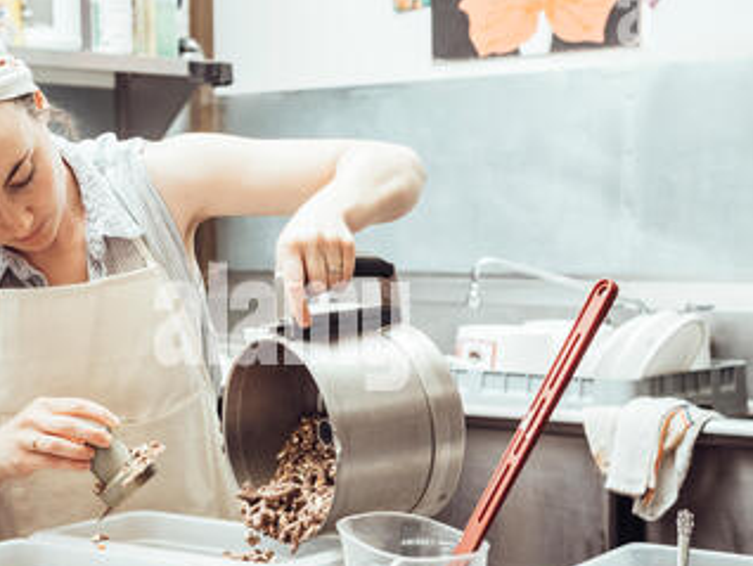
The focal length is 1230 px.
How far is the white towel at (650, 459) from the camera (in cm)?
293.0
